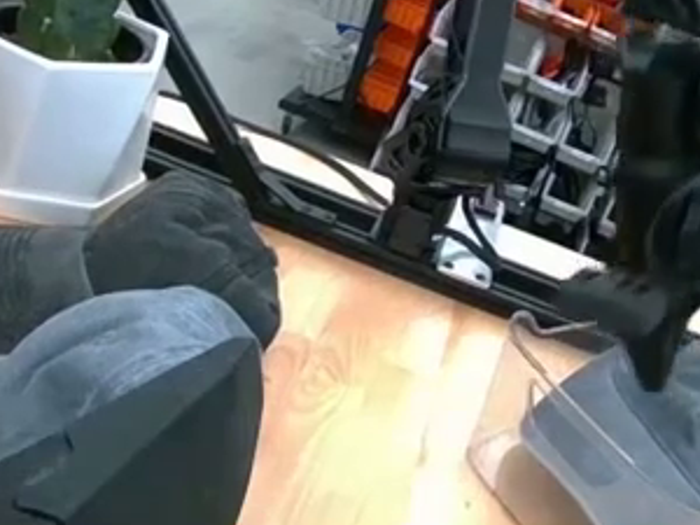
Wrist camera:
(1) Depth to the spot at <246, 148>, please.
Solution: 70.9 cm
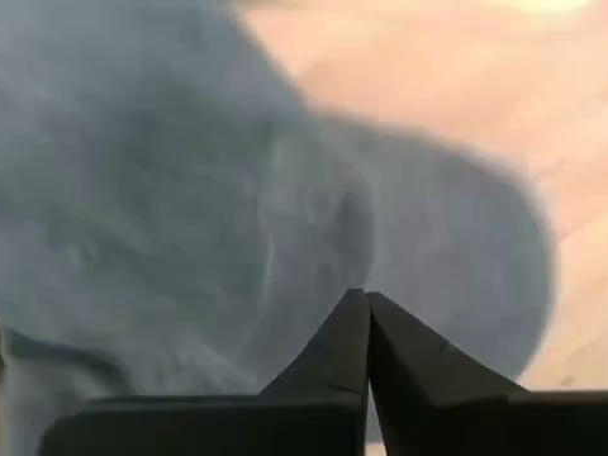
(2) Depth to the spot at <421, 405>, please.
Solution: 6.0 cm
